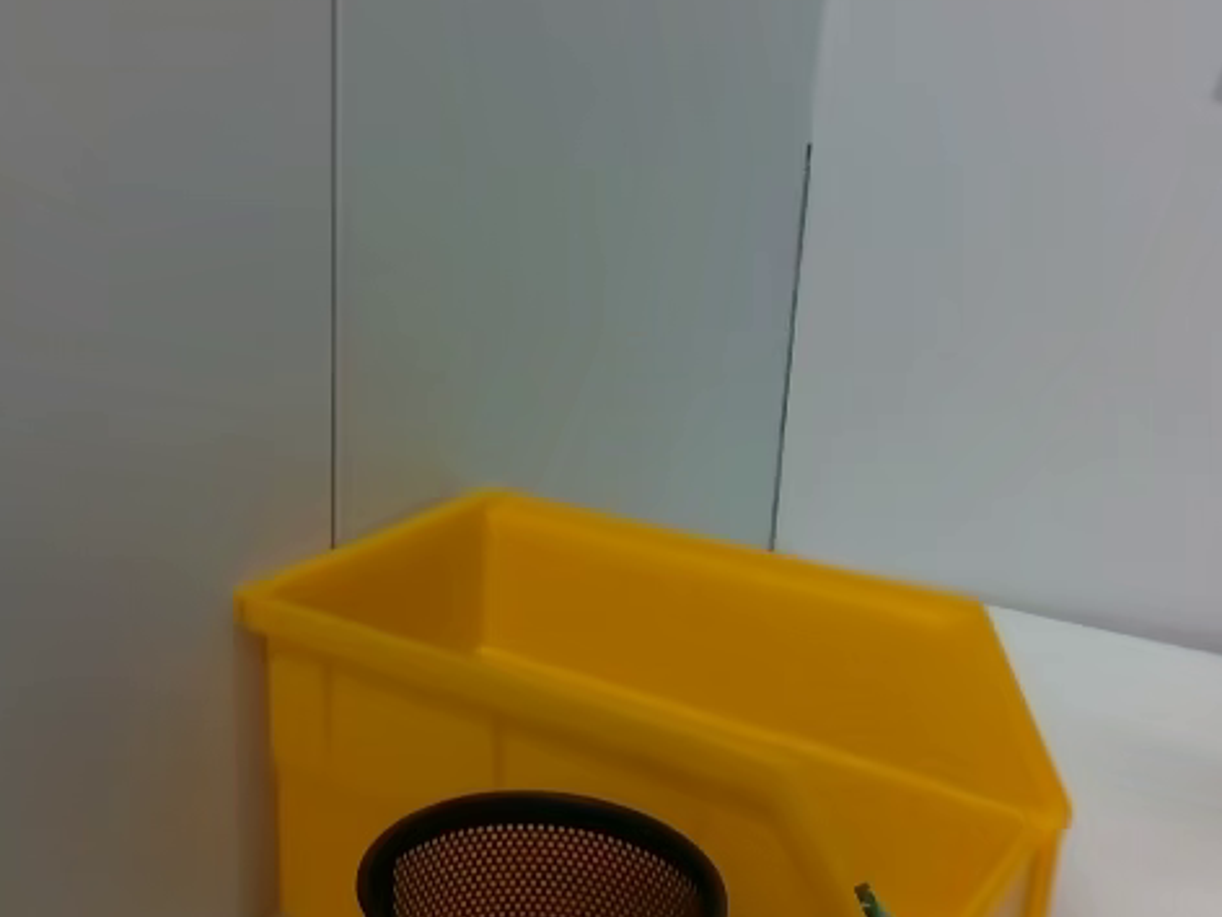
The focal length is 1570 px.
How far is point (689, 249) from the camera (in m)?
0.71
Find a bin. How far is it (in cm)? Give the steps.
Location: (822, 721)
Edge pixels: (273, 701), (1049, 886)
Size in the image = √((1049 - 273)² + (886 - 701)²) = 798 px
Actual size ≈ 23.6 cm
Depth = focal length × actual size / size in the image = 1570 × 23.6 / 798 = 46.4 cm
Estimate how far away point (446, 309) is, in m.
0.55
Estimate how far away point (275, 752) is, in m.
0.49
